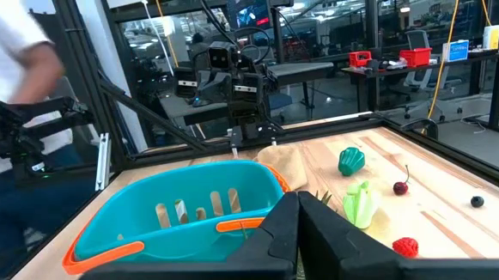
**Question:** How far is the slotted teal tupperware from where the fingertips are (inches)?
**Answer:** approx. 13.1 inches

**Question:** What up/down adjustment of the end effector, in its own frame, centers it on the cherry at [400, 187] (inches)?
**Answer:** 5.8 inches down

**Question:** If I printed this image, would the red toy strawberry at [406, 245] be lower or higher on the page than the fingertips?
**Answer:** lower

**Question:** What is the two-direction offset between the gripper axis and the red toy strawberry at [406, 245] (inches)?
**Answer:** 5.5 inches to the right and 5.9 inches down

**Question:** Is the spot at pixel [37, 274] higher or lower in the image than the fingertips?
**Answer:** lower

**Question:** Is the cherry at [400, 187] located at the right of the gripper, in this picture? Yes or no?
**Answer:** yes

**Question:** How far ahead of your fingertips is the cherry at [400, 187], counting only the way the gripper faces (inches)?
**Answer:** approx. 11.8 inches

